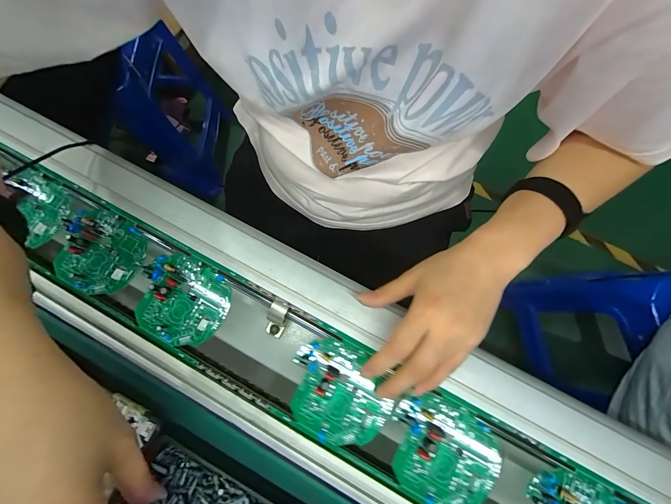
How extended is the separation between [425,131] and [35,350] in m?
0.292

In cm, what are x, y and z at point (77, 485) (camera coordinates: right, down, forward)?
(-13.2, 11.9, 14.9)

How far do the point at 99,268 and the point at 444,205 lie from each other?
43.5 cm

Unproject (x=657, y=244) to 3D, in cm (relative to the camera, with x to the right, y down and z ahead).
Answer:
(114.2, -2.6, 103.2)

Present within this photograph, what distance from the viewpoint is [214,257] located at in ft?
0.963

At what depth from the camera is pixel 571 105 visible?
0.217 meters

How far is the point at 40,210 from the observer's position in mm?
311

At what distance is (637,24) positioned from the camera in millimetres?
152

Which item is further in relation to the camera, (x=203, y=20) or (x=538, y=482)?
(x=538, y=482)

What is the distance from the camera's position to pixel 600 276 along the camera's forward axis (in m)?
0.905

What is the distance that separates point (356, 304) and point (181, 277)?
0.597 feet

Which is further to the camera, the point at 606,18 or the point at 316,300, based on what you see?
the point at 316,300

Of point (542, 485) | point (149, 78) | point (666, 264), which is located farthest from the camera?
point (666, 264)

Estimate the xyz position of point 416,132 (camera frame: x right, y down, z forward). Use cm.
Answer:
(6.2, -9.2, 22.3)

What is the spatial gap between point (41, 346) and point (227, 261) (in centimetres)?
14.5

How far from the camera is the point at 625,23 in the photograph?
155 mm

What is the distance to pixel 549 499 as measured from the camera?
0.811 ft

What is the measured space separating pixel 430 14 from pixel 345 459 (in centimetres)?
34.3

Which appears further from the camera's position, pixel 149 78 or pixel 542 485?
pixel 149 78

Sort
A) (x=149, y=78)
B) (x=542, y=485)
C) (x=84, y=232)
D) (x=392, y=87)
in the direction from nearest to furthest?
(x=392, y=87)
(x=542, y=485)
(x=84, y=232)
(x=149, y=78)

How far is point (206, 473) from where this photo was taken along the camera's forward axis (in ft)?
0.764

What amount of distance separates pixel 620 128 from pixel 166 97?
1.352 meters

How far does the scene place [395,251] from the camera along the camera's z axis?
54.6 centimetres
